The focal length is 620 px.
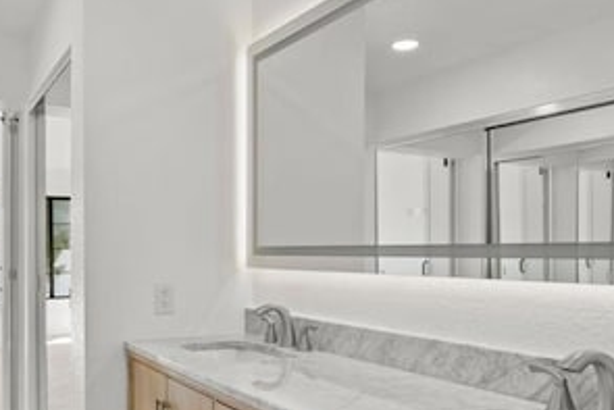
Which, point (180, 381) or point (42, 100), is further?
point (42, 100)

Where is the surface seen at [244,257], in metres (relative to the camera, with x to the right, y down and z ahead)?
(-0.28, 0.23, 2.65)

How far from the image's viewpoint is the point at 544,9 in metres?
1.68

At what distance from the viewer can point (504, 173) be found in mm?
1761

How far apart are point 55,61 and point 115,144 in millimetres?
744

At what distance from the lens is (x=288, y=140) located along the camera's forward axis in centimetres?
249

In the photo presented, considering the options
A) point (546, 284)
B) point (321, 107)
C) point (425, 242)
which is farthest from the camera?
point (321, 107)

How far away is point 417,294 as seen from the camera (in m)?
2.02

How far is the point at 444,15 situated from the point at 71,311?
171 centimetres

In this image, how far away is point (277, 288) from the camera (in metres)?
2.58

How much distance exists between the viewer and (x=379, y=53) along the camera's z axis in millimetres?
2124

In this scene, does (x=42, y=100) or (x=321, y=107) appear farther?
(x=42, y=100)

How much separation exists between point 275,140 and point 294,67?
0.29 metres

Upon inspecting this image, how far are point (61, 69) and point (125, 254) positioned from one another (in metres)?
0.99

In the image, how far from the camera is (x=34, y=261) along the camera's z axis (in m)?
3.10

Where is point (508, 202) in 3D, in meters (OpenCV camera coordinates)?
(0.51, 0.00, 1.75)

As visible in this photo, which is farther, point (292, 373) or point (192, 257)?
point (192, 257)

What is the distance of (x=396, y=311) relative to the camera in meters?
2.08

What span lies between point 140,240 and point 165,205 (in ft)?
0.60

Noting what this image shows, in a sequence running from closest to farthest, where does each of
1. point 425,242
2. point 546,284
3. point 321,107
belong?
point 546,284, point 425,242, point 321,107

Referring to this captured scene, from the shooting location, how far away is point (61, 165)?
124 inches

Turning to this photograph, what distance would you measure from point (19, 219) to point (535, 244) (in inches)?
112

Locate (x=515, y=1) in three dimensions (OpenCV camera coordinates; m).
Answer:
(0.51, -0.51, 1.75)
